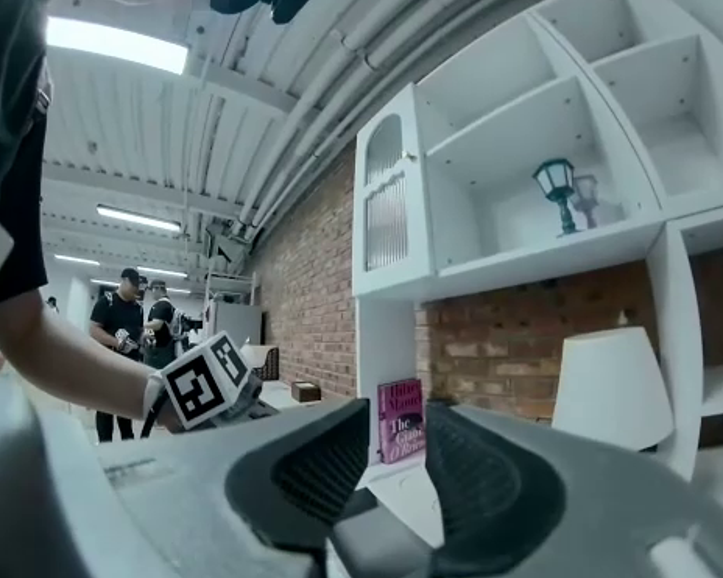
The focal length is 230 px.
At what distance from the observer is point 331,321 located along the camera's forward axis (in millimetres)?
1460

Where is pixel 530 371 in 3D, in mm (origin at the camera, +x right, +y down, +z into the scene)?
(461, 238, 535)

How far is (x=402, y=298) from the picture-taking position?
2.429 ft

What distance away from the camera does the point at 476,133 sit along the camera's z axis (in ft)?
1.419

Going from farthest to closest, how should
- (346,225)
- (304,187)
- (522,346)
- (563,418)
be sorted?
(304,187), (346,225), (522,346), (563,418)

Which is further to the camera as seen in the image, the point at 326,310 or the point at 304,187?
the point at 304,187

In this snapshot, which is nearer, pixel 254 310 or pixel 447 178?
pixel 447 178

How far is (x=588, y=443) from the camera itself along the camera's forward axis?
0.149 feet

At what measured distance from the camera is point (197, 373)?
0.207m

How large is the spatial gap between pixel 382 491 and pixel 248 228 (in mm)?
3373

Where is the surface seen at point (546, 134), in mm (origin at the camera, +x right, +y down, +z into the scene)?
(423, -366, 385)

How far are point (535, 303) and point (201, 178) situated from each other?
356.9cm

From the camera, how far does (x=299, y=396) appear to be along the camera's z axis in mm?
1417

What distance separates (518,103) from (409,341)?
2.438 feet

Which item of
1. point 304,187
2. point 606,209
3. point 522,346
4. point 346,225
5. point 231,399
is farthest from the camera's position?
point 304,187

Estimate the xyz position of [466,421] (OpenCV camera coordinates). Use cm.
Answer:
(4.0, 5.3, 8.0)

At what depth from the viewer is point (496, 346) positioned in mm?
630

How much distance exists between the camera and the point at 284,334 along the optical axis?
2145 millimetres

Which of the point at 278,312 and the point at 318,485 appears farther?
the point at 278,312

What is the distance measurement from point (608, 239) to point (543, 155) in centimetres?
37.3

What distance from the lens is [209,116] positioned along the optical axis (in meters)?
1.703

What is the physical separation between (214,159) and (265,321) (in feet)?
6.400

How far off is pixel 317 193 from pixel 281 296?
3.486 ft
